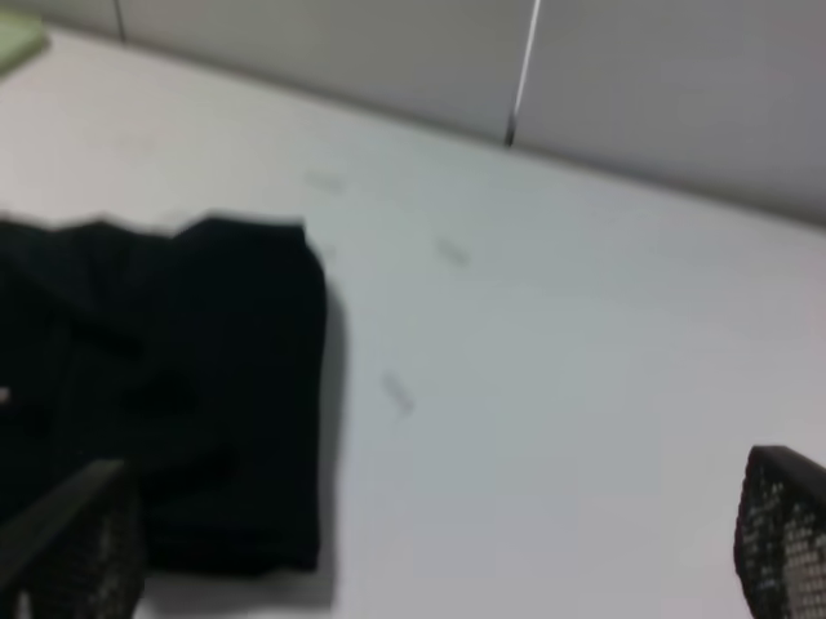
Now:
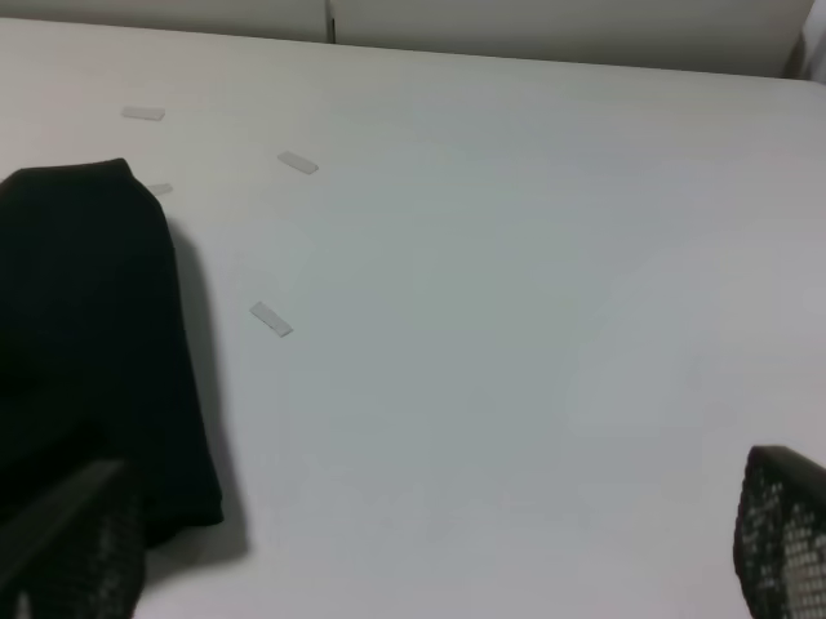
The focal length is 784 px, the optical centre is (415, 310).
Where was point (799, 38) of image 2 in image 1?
out of view
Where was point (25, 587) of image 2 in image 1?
on the gripper
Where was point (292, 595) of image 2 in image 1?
out of view
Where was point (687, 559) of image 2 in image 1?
out of view
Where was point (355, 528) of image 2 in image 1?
out of view
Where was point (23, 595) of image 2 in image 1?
on the gripper
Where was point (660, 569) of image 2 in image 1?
out of view
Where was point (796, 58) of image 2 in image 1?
out of view
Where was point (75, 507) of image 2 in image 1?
on the gripper
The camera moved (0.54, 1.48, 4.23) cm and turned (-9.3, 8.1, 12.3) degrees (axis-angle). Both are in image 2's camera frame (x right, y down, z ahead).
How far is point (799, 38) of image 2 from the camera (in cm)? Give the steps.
In image 1: out of view, so can't triangulate
Depth ≈ 69.2 cm
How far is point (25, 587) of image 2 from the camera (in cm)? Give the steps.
In image 1: it moves with the camera, so can't triangulate
Depth ≈ 9.2 cm
